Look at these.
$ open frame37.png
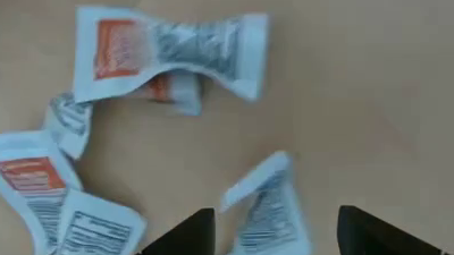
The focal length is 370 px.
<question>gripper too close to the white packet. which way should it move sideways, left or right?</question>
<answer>right</answer>
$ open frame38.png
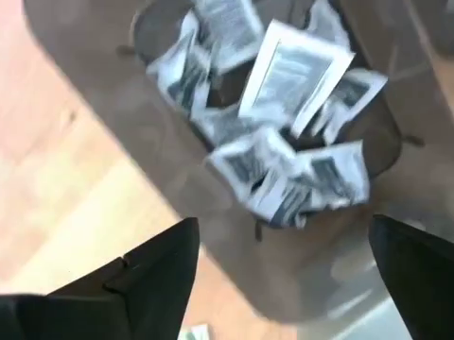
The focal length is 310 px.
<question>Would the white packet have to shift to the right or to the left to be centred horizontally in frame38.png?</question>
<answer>left</answer>
